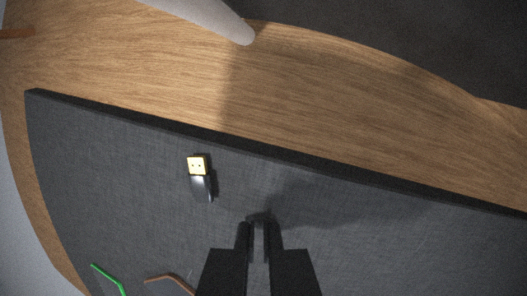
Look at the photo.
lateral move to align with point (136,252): Left: 5.7 in.
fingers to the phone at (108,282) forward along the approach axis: 3.0 in.
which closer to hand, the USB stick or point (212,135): The USB stick.
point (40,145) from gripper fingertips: 12.8 in.
